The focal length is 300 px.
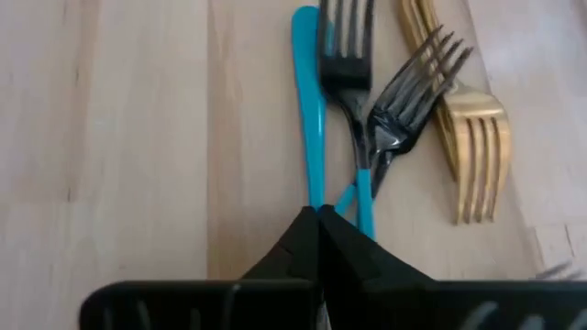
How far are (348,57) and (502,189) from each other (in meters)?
0.088

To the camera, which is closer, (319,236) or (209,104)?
(319,236)

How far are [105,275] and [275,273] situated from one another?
0.236 ft

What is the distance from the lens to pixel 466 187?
4.62 inches

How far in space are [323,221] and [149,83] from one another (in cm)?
8.5

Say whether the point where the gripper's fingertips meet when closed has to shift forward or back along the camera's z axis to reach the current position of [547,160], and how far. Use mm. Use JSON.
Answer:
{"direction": "forward", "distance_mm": 26}

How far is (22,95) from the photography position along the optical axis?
0.353 ft

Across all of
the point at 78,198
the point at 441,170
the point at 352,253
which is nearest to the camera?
the point at 352,253

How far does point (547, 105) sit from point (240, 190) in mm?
151

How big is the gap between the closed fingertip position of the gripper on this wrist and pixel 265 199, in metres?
0.022

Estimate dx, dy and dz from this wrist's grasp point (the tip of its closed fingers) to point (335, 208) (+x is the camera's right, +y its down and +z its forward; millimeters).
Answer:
(6, -3, 3)

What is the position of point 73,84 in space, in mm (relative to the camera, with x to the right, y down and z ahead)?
(-83, -31, 111)

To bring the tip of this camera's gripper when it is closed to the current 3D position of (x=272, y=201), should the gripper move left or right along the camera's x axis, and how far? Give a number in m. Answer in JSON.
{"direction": "left", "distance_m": 0.018}

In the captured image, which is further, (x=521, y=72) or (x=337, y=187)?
(x=521, y=72)

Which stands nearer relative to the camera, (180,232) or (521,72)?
(180,232)

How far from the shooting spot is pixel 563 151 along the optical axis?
0.452 ft

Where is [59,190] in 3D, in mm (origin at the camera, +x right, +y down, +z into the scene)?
(-81, 8, 102)

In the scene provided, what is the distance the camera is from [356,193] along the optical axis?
4.52 inches

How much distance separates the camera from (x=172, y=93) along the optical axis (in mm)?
116

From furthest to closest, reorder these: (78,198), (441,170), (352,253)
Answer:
(441,170), (78,198), (352,253)

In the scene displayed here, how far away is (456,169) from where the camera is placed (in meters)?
0.120

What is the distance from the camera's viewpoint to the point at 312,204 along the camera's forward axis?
10.9 centimetres

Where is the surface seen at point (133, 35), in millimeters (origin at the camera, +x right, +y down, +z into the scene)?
(-65, -53, 120)

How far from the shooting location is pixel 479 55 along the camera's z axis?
144 millimetres

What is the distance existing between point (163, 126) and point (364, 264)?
0.088m

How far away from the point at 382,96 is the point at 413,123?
0.055ft

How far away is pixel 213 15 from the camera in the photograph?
0.127 metres
